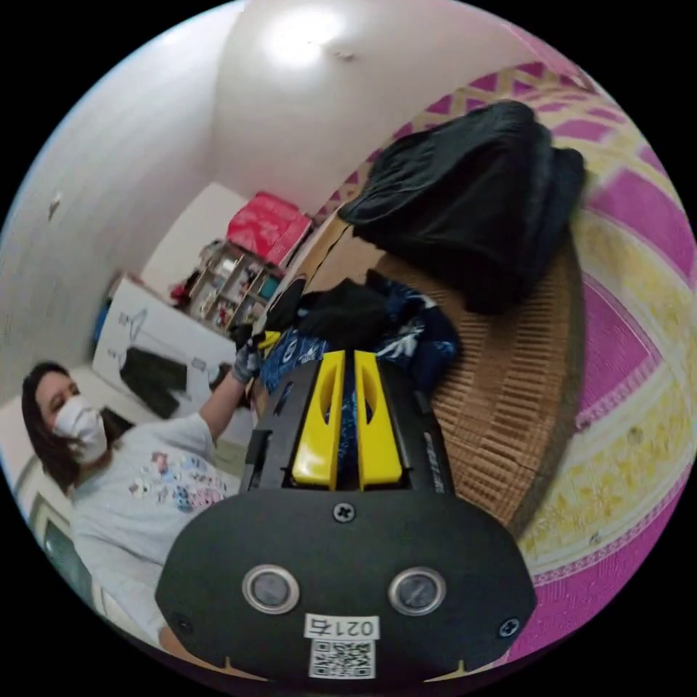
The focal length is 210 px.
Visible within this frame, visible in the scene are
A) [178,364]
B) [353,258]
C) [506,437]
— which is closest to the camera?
[506,437]

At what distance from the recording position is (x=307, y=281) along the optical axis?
96.1cm

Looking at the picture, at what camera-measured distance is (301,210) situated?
2.37m

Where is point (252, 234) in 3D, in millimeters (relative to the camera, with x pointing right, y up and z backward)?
(-1292, 1560, -2266)

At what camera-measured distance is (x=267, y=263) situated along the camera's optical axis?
98.78 inches

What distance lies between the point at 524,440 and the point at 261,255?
2907 mm

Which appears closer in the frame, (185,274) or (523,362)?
(523,362)

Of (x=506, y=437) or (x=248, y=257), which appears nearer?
(x=506, y=437)

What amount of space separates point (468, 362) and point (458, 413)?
5.0 cm

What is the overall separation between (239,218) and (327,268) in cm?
247.8

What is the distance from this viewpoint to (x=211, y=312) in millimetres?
2494

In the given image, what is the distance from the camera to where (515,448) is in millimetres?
116

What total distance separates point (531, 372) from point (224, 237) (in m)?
3.61

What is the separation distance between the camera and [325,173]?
1.66m

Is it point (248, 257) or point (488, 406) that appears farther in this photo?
point (248, 257)

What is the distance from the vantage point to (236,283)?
256.4cm

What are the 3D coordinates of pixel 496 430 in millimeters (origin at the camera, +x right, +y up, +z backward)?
(117, -62, -135)

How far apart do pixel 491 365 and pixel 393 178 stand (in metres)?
0.32

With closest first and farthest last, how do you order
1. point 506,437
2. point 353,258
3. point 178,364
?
point 506,437
point 353,258
point 178,364

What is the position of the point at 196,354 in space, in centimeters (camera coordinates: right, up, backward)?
(-183.6, -1.1, -205.3)

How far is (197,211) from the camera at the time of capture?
7.235 ft

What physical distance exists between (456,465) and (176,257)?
3714 mm

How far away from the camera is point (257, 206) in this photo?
2.21 meters
